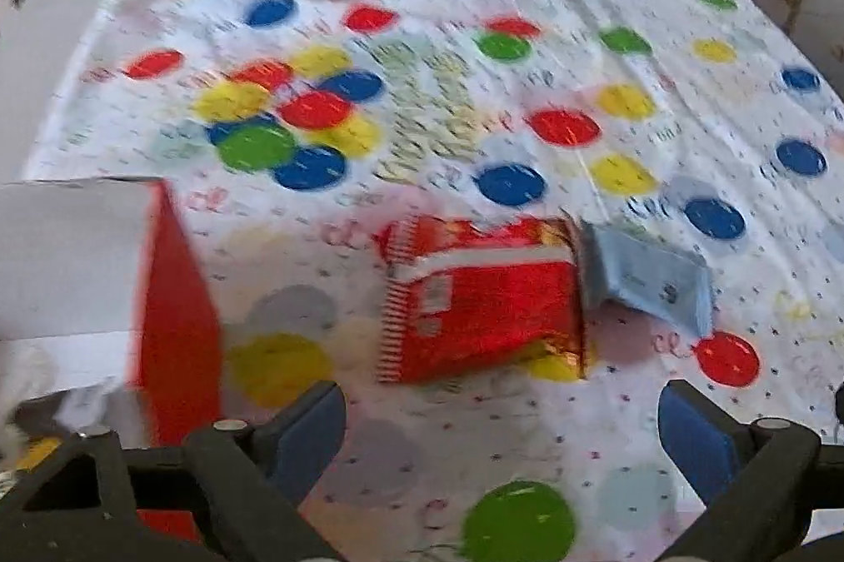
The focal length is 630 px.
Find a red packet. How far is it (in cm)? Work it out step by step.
Pixel: (486, 308)
Opposite edges: (383, 299), (582, 302)
Span in pixels = √((582 - 383)² + (302 - 299)²) = 199 px
Real span ≈ 9.5 cm
Distance from the camera = focal length × real span / span in pixels = 630 × 9.5 / 199 = 30.1 cm
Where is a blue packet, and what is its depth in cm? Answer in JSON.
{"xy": [648, 281], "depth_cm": 31.4}
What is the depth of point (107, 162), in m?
0.328
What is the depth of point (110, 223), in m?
0.212
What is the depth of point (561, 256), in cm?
29.1
